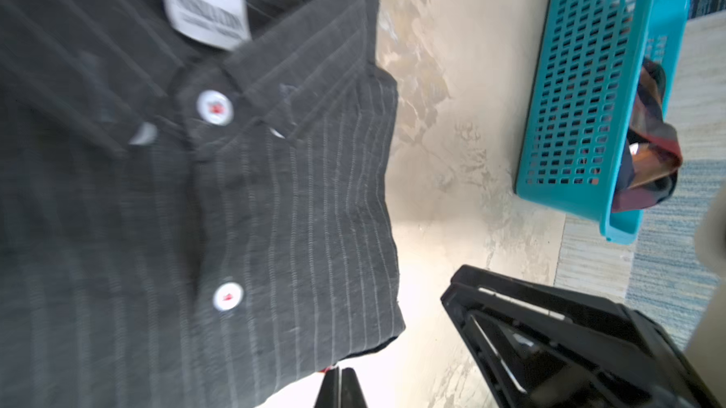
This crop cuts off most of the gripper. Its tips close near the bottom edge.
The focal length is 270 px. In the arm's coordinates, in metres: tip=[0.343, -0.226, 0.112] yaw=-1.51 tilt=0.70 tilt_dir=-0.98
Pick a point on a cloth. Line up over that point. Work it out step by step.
Cloth: at (110, 230)
Where the gripper would land: (275, 325)
Error right in the picture ≈ -0.058 m
Error up in the picture ≈ 0.050 m
Picture right, in the arm's axes = (cos(yaw), sin(yaw)) = (cos(-1.51), sin(-1.51)) = (0.061, -0.998)
Picture up, in the arm's axes = (-sin(yaw), cos(yaw)) = (0.998, 0.061)
Move = error right · picture right + error up · picture up = -0.058 · (0.061, -0.998) + 0.050 · (0.998, 0.061) = (0.046, 0.061) m
Target = tip + move = (0.343, -0.226) + (0.046, 0.061) = (0.389, -0.165) m
Distance to move = √(0.046² + 0.061²) = 0.076 m
Lined up before moving (within 0.02 m)? 0.076 ≥ 0.02, so no
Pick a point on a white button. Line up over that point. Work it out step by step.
White button: at (215, 109)
Where the gripper would land: (275, 325)
Error right in the picture ≈ -0.022 m
Error up in the picture ≈ 0.092 m
Picture right, in the arm's axes = (cos(yaw), sin(yaw)) = (cos(-1.51), sin(-1.51)) = (0.061, -0.998)
Picture up, in the arm's axes = (-sin(yaw), cos(yaw)) = (0.998, 0.061)
Move = error right · picture right + error up · picture up = -0.022 · (0.061, -0.998) + 0.092 · (0.998, 0.061) = (0.090, 0.028) m
Target = tip + move = (0.343, -0.226) + (0.090, 0.028) = (0.433, -0.198) m
Distance to move = √(0.090² + 0.028²) = 0.094 m
Lined up before moving (within 0.02 m)? 0.094 ≥ 0.02, so no
